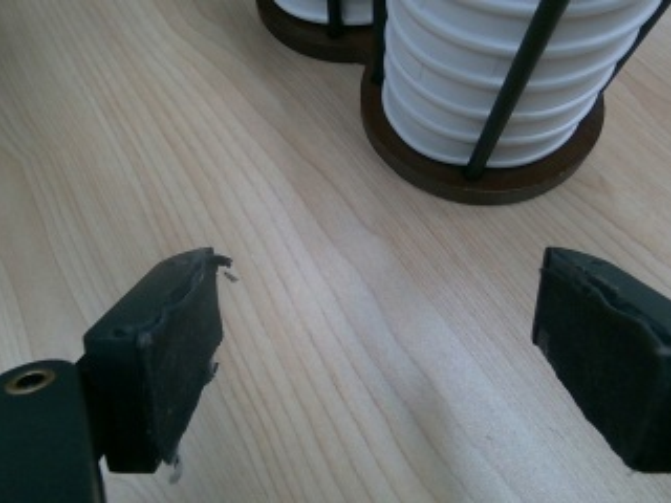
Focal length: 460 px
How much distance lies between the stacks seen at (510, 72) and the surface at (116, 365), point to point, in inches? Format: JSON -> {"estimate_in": 5.0}
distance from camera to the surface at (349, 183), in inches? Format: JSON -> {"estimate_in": 7.9}
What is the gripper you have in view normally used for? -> Grasping and holding objects
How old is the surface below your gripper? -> I can't tell its age from this photo.
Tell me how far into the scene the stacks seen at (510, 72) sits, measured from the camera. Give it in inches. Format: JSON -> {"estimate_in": 5.2}
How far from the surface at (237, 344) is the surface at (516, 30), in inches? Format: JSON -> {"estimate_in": 5.5}
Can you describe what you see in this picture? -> Two black gripper jaws are open above a light wood-grain surface, with white ribbed stacks standing on dark brown rounded bases between dark rods at the top.
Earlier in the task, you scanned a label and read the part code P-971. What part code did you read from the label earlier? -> P-971
